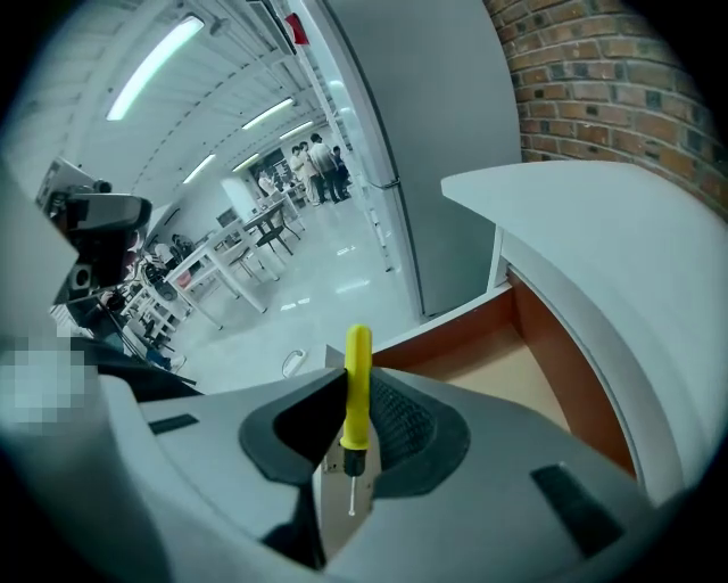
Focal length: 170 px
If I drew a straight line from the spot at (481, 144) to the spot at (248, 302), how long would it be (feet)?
7.5
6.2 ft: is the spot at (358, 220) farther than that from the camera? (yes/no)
yes
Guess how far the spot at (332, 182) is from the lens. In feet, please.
12.6
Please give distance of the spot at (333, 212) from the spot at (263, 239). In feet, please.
5.1
